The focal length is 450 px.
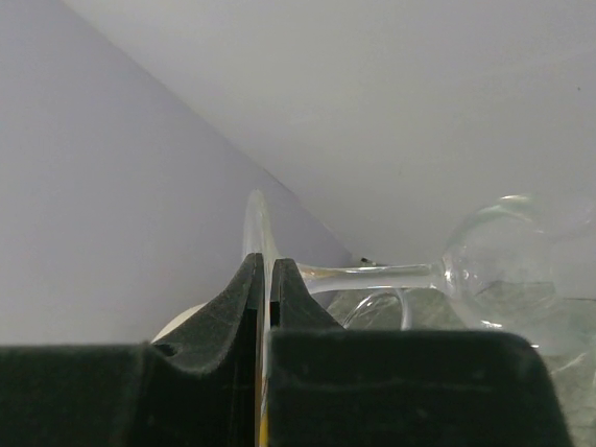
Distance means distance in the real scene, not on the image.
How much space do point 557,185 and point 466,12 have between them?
0.158 metres

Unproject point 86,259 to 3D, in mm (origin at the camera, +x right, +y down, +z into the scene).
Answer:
(-296, 50, 626)

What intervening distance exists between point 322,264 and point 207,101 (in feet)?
1.165

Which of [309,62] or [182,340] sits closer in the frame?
[182,340]

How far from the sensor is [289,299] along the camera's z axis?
0.330ft

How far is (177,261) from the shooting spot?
690 millimetres

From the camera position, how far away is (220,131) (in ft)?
2.271

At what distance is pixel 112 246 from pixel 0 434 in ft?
2.165

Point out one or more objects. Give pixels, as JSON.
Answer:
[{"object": "clear wine glass", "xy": [559, 275]}]

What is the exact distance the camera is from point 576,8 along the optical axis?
21.4 centimetres

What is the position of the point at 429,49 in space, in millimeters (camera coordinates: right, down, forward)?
(86, -114, 294)

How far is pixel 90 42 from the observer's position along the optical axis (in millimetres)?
599

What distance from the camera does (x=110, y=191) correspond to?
633mm

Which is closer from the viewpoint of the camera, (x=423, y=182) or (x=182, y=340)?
(x=182, y=340)

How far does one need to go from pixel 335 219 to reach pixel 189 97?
29.3cm

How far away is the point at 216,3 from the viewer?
39.2 centimetres

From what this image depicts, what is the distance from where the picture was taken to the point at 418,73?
1.053 feet

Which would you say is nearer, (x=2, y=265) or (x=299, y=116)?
(x=299, y=116)
